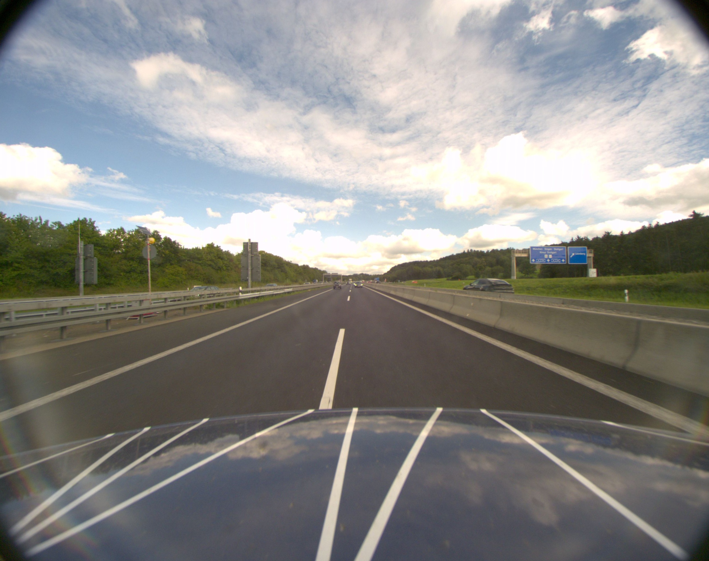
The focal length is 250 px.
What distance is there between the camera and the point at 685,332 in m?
4.54

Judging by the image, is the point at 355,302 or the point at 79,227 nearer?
the point at 355,302

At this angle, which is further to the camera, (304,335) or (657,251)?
(657,251)

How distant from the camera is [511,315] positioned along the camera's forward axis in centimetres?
689

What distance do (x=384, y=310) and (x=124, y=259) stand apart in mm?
52776

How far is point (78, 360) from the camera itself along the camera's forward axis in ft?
19.1

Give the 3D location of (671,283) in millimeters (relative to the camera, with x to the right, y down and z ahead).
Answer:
(24202, -8, 19111)

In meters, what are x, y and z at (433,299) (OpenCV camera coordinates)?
(4.27, 0.89, 13.65)

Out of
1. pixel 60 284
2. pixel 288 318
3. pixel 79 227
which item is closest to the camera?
pixel 288 318

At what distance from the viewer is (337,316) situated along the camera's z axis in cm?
1176

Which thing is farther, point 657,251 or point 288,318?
point 657,251

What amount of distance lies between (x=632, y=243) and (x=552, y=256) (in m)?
42.0

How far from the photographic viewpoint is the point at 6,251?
3164 centimetres

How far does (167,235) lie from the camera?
51.9 metres

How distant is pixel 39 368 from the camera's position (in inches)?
210

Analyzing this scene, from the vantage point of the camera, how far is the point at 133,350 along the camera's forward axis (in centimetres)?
661

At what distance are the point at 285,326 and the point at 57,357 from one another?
5762mm

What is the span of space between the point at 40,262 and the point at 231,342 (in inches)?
1807

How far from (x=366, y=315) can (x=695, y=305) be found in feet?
72.6

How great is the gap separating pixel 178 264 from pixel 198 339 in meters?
58.5

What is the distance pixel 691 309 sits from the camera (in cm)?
1443

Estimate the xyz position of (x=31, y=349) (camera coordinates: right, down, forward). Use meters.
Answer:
(-9.08, 1.86, 6.96)

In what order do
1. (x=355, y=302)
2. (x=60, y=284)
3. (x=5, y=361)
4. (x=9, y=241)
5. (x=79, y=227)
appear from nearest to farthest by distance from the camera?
1. (x=5, y=361)
2. (x=355, y=302)
3. (x=9, y=241)
4. (x=60, y=284)
5. (x=79, y=227)
